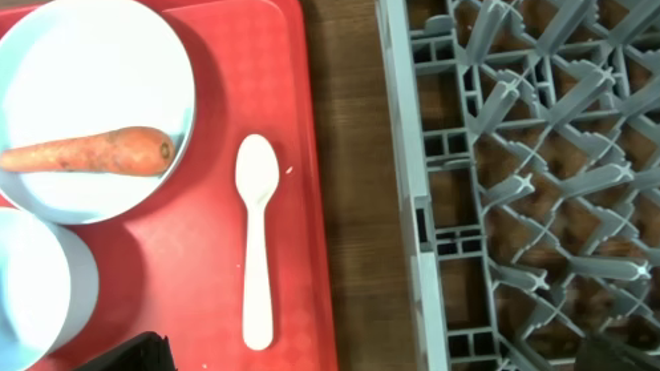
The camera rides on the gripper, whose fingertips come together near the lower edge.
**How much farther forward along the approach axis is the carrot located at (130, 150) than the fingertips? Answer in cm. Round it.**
The axial distance from the jaws to the carrot located at (130, 150) is 22 cm.

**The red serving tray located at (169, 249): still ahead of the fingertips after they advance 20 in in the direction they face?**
Nope.

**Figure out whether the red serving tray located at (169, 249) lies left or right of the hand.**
In this image, the red serving tray located at (169, 249) sits on the gripper's left.

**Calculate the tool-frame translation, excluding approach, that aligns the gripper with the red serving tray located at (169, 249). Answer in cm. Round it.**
The alignment correction needed for the red serving tray located at (169, 249) in the end effector's frame is 16 cm to the left and 10 cm down.

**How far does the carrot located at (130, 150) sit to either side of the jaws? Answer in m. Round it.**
Measured sideways from the fingers, the position of the carrot located at (130, 150) is 0.17 m to the left.

